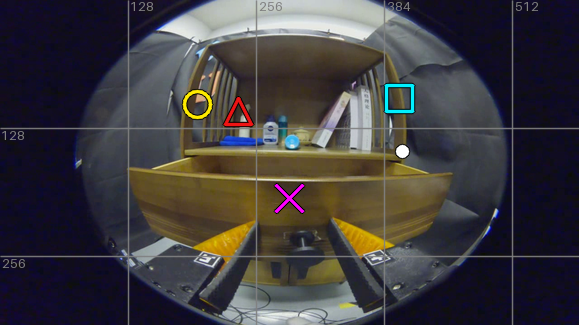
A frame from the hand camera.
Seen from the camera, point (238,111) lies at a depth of twenty-four inches.
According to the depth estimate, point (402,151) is twelve inches from the camera.
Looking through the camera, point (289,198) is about six inches away.
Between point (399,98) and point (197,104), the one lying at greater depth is point (197,104).
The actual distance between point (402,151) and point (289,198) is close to fourteen inches.
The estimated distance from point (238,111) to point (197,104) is twenty-one inches.
